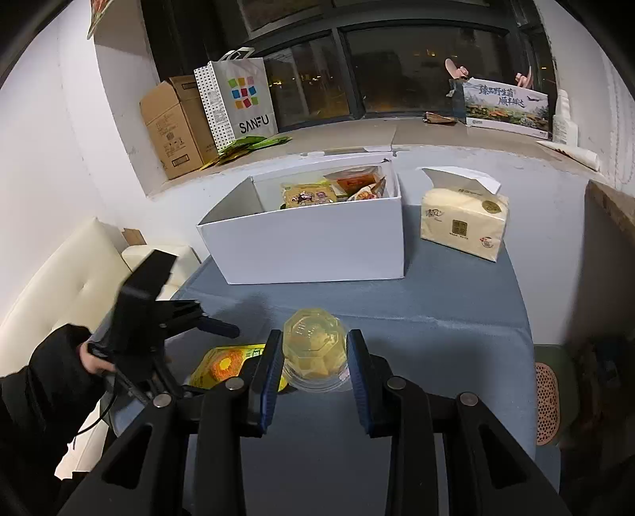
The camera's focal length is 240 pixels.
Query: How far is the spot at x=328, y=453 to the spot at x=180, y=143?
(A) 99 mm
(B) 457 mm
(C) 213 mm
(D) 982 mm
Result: (D)
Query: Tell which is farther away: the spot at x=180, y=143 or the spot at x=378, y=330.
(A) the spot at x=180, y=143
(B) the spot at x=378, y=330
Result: (A)
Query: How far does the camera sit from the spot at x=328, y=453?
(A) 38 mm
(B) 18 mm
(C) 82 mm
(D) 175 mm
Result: (D)
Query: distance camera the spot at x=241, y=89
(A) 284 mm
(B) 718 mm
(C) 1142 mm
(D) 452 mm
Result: (B)
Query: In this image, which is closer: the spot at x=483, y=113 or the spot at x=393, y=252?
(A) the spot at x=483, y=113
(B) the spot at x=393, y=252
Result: (B)
